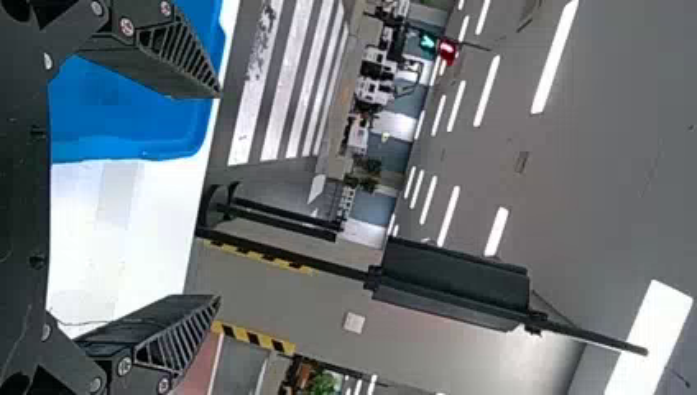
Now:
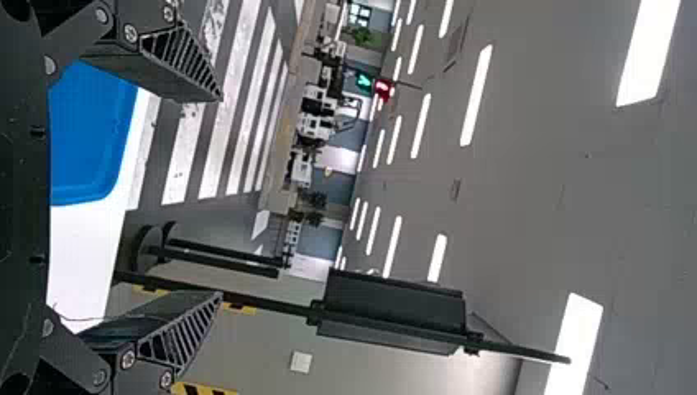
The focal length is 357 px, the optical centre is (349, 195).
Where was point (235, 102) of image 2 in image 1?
[297, 66]
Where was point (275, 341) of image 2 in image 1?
[330, 301]
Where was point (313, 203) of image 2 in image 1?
[368, 169]
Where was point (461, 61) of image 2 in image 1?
[538, 20]
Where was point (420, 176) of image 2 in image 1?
[482, 146]
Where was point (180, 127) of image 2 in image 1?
[244, 90]
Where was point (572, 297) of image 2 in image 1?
[655, 284]
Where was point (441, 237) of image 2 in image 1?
[502, 211]
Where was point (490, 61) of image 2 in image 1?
[574, 20]
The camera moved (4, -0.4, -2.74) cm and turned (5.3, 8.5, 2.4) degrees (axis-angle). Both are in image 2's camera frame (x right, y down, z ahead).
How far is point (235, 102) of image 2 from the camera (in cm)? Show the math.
Same point in image 1: (297, 66)
Lens distortion: small
Without the rotation = (297, 66) rotated by (-5.3, -8.5, -2.4) degrees = (239, 102)
Parallax in x = 239 - 235 = 4 px, too small to triangulate
Depth by eye: about 345.1 cm
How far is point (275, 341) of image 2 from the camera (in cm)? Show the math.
Same point in image 1: (330, 301)
Lens distortion: small
Without the rotation = (330, 301) rotated by (-5.3, -8.5, -2.4) degrees = (280, 342)
Parallax in x = 280 - 275 = 5 px, too small to triangulate
Depth by eye: about 225.1 cm
